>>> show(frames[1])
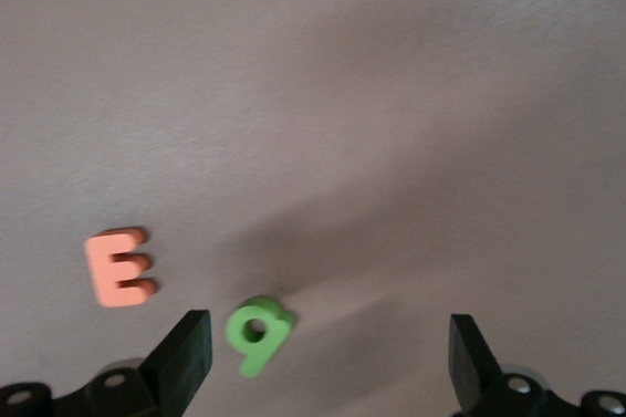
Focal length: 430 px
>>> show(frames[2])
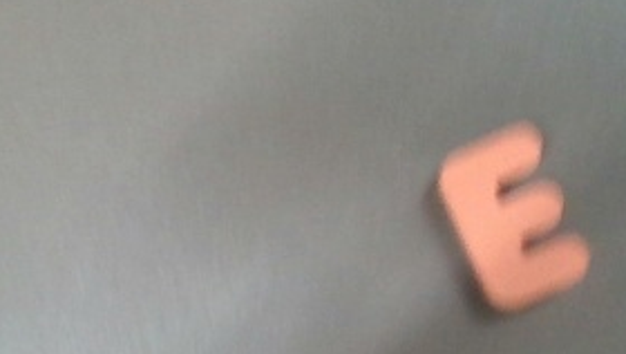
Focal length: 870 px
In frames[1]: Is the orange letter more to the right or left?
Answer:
left
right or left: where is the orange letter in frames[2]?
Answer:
right
